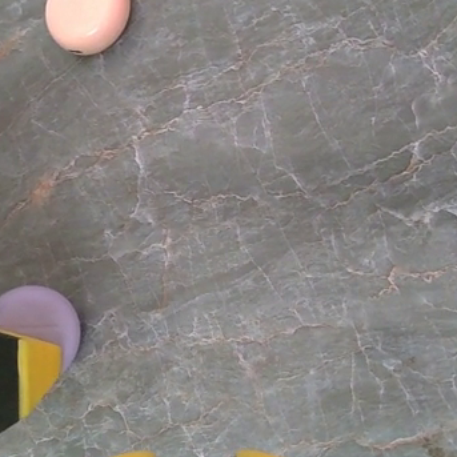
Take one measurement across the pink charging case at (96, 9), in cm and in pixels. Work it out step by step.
Real size: about 4.9 cm
Edges: (45, 9), (131, 9)
Size in pixels = 131 - 45 = 86 px
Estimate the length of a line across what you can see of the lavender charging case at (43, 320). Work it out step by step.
Real size: about 4.7 cm
Edges: (1, 294), (79, 343)
Size in pixels = sqrt((79 - 1)^2 + (343 - 294)^2) = 92 px
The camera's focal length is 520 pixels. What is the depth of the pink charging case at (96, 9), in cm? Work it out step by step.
Depth = focal length * real size / size in pixels = 520 * 4.9 / 86 = 29.6 cm
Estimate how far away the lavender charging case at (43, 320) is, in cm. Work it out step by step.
Depth = focal length * real size / size in pixels = 520 * 4.7 / 92 = 26.6 cm
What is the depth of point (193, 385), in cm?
25.1
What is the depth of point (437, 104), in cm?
23.0
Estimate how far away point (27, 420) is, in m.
0.280
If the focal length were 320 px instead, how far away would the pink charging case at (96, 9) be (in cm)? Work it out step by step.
Depth = focal length * real size / size in pixels = 320 * 4.9 / 86 = 18.2 cm
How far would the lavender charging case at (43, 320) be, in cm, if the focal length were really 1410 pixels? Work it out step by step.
Depth = focal length * real size / size in pixels = 1410 * 4.7 / 92 = 72.0 cm
